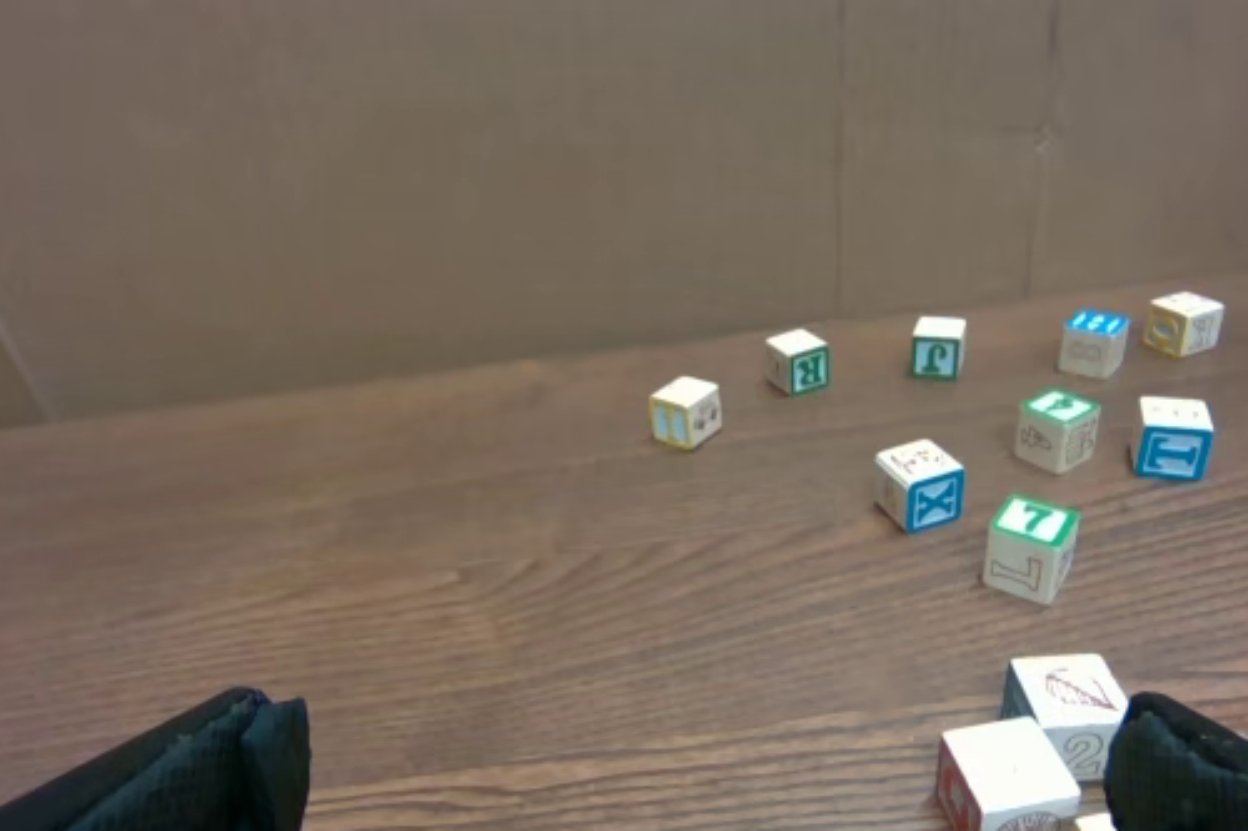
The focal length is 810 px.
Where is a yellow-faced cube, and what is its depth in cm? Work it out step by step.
Location: (687, 413)
Endpoints: (685, 378), (685, 447)
Span in pixels = 447 - 378 = 69 px
True span ≈ 4.1 cm
Distance = focal length × true span / span in pixels = 810 × 4.1 / 69 = 48.1 cm
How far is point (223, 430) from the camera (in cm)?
57.0
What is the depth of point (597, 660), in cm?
33.9
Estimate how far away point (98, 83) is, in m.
0.530
